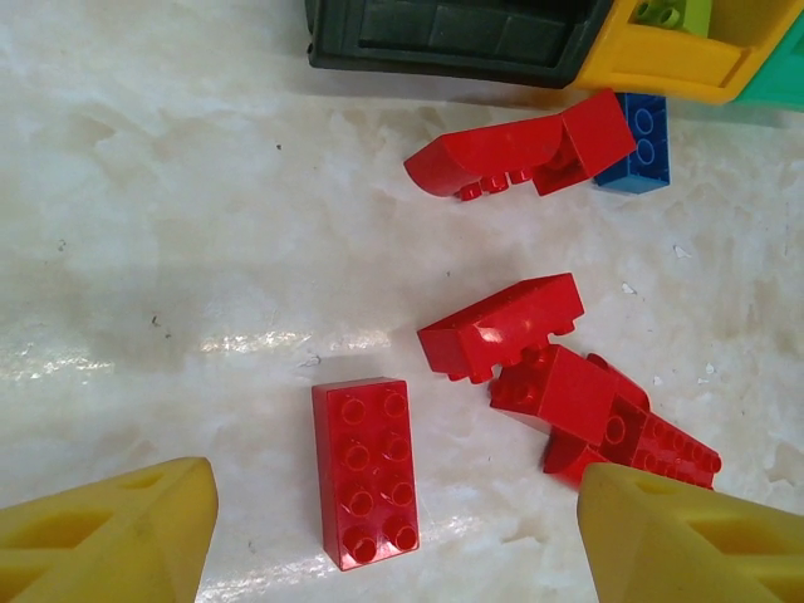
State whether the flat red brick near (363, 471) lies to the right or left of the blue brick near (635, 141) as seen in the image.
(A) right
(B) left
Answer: B
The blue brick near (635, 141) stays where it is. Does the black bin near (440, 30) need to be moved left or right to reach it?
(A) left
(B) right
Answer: B
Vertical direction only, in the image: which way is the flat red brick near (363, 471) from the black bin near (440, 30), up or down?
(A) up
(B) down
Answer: B
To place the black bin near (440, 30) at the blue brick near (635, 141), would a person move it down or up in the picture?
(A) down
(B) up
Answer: A
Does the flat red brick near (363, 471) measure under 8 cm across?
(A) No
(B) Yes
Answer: B
